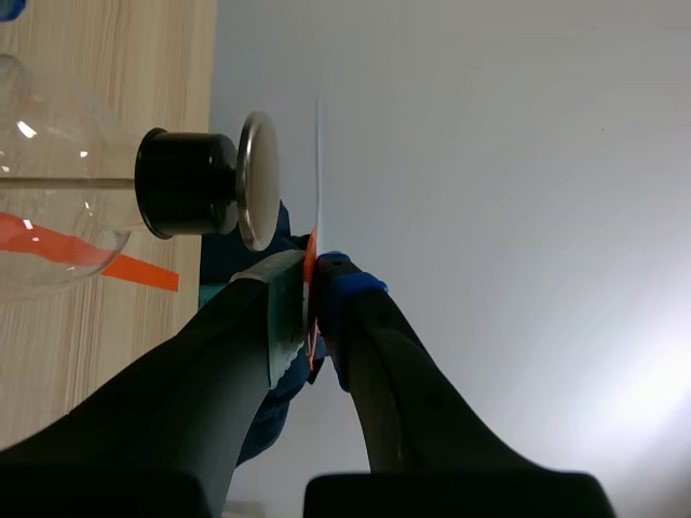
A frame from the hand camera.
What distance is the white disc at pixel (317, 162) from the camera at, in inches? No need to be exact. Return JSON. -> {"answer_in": 37}
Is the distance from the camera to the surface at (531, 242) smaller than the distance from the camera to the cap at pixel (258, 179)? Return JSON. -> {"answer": false}
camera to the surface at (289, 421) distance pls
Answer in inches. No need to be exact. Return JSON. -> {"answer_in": 58}
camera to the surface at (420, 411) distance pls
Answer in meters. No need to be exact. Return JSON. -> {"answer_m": 0.06}
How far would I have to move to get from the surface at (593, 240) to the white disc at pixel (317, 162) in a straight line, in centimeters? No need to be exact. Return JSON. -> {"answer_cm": 71}
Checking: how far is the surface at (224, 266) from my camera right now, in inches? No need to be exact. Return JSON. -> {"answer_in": 22}
